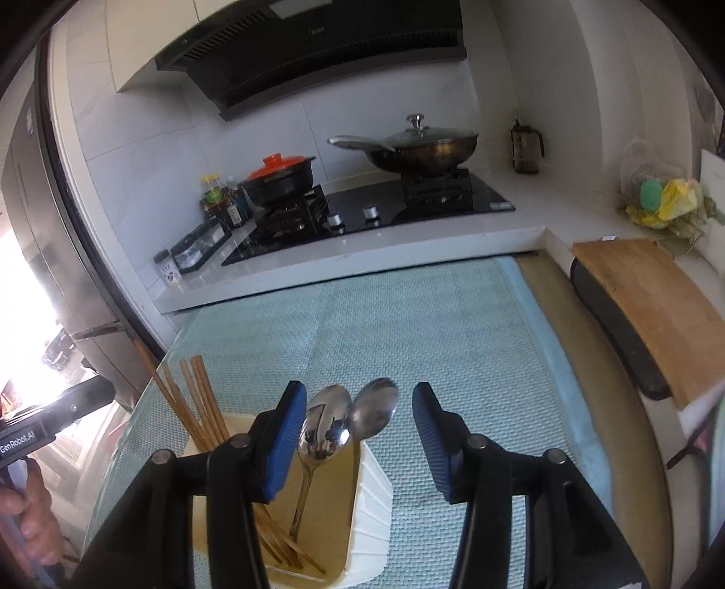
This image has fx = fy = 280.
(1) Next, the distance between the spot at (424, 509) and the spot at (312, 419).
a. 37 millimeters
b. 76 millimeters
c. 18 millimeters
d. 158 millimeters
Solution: d
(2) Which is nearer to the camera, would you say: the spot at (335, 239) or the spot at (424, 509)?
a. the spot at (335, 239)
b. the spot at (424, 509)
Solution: b
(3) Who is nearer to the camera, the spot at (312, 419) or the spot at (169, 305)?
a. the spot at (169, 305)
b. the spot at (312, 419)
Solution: b
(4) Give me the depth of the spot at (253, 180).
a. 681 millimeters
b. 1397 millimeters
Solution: a
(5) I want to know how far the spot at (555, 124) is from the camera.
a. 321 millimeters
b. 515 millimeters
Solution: b
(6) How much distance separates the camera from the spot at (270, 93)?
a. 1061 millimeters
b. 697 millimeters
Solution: b
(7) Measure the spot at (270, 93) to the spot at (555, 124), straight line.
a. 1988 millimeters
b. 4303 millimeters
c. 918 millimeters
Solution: c
